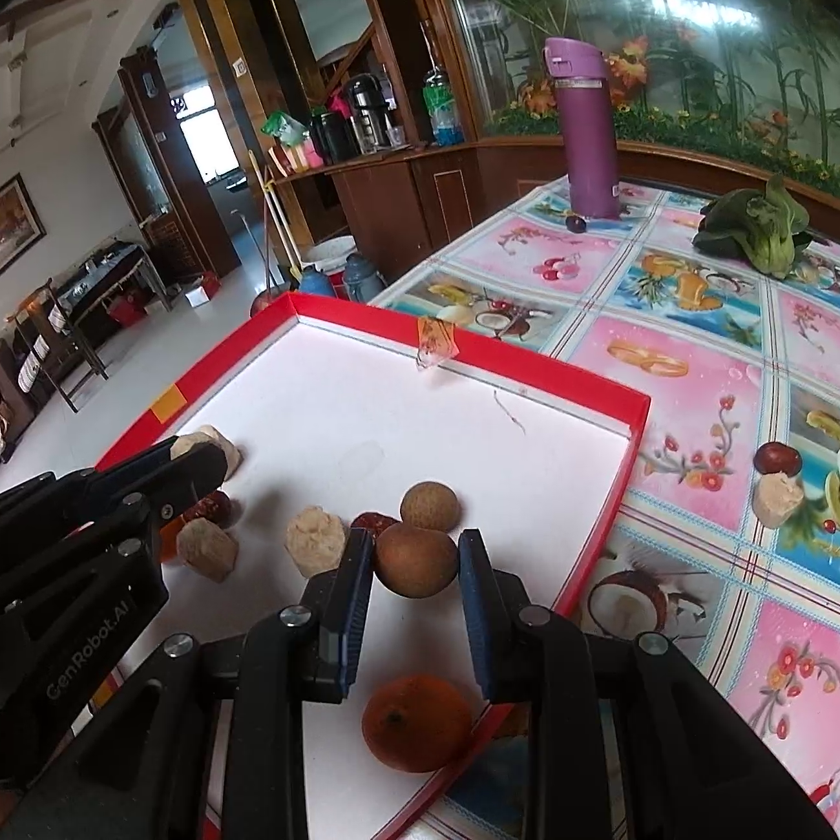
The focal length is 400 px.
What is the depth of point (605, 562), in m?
0.142
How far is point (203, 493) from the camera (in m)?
0.132
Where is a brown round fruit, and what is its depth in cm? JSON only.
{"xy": [416, 559], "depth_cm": 11.1}
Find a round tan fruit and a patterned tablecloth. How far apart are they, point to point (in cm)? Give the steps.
Round tan fruit: at (429, 506), depth ≈ 15.3 cm
Patterned tablecloth: at (697, 401), depth ≈ 18.0 cm
Difference across the image ≈ 15.8 cm
Depth difference = 18.0 - 15.3 = 2.7 cm
Total distance = √(difference across the image² + depth difference²) = √(15.8² + 2.7²) = 16.0 cm
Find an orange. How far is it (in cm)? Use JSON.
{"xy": [416, 722], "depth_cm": 9.3}
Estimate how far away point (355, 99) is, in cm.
122.0
